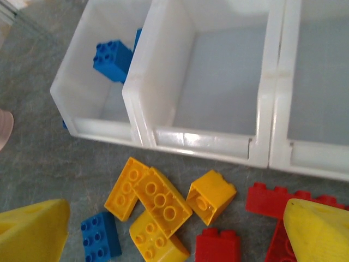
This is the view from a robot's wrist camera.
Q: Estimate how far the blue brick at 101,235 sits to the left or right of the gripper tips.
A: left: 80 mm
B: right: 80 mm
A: A
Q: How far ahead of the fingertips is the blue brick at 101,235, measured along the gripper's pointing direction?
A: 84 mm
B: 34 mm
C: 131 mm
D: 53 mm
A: A
